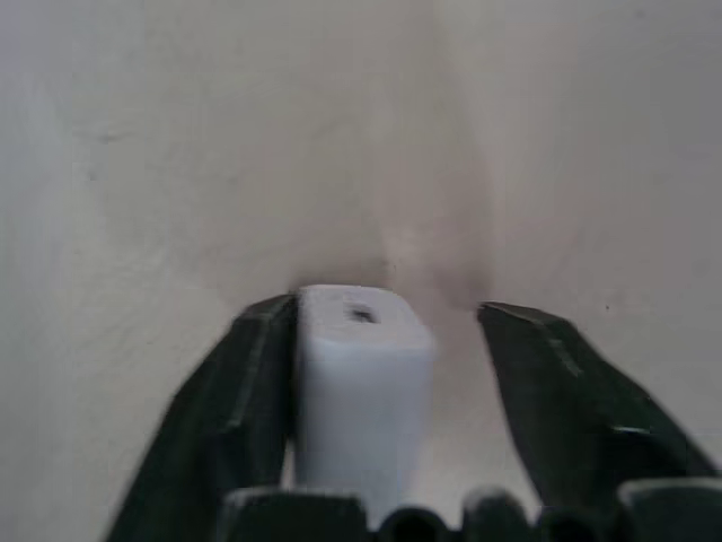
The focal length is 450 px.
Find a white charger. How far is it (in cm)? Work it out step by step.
Location: (367, 350)
Edge pixels: (297, 403), (427, 407)
Span in the image = √((427 − 297)² + (407 − 403)²) = 130 px
Actual span ≈ 2.5 cm
Depth = focal length × actual span / span in the image = 450 × 2.5 / 130 = 8.7 cm
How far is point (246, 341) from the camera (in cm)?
7.4
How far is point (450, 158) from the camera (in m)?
0.103
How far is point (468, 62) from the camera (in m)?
0.098
